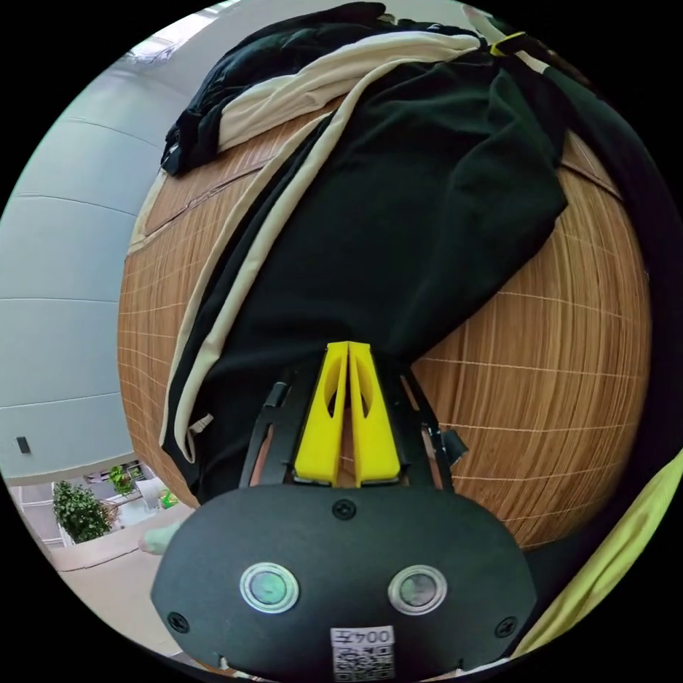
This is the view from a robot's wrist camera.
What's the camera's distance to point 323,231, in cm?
22.5 cm.
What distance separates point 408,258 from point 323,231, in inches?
Roughly 4.1 in.
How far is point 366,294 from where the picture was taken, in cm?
Looks like 21.2 cm.
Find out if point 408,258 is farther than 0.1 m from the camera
yes
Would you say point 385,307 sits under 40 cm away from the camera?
yes
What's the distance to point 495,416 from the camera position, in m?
Looks like 0.172 m.
